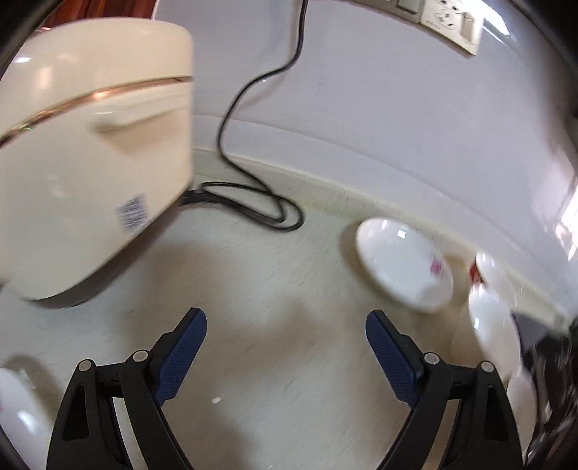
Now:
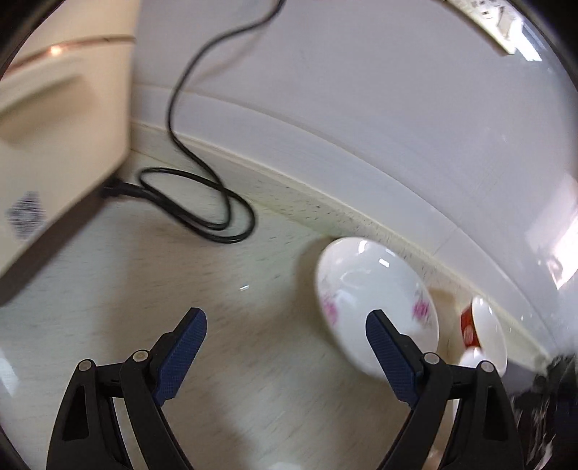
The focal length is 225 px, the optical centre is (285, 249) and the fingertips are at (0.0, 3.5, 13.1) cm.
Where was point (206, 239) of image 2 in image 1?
[270, 230]
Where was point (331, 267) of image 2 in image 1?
[365, 240]
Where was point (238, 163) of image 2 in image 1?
[278, 172]
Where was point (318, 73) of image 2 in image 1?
[332, 97]
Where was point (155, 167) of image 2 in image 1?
[213, 181]
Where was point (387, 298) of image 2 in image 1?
[408, 261]
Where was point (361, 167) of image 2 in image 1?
[374, 165]
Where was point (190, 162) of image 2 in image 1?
[240, 176]
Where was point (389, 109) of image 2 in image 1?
[388, 119]
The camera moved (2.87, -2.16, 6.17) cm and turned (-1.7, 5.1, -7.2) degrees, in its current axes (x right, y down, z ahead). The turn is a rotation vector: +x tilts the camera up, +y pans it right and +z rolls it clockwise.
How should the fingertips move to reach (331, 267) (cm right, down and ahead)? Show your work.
Match in image 1: (365, 240)
Lens distortion: small
With the camera's turn undone = (365, 240) rotated by (1.7, -5.1, 7.2) degrees = (344, 242)
Disparity in y = 242 - 267 = -25 px
Pixels from centre = 242 - 249 = -7 px
Depth = (focal length * move down - pixels from centre * move ahead) / disparity = (225 * (-2.16) - (-7) * 6.17) / (-25) = (-486 - (-43.19)) / (-25) = -442.81 / (-25) = 17.7 cm
Right of the camera = (x - centre x) * depth / focal length = (331 - 285) * 17.7 / 225 = 3.6 cm
Down from the camera = (y - centre y) * depth / focal length = (267 - 249) * 17.7 / 225 = 1.4 cm
Offset = (right, down, depth) - fingertips = (3.6, 1.4, 17.7) - (0.0, 3.5, 13.1) = (3.6, -2.1, 4.6) cm
Would closing now pinch that exact spot? no
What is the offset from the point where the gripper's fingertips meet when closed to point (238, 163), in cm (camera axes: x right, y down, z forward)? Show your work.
Match in image 1: (278, 172)
Lens distortion: too large to triangulate
Estimated depth ~ 20.4 cm
Right of the camera ~ -4.5 cm
Down from the camera ~ -8.3 cm
Offset = (right, down, depth) - fingertips = (-4.5, -8.3, 20.4) - (0.0, 3.5, 13.1) = (-4.5, -11.8, 7.3) cm
Would closing now pinch that exact spot? no
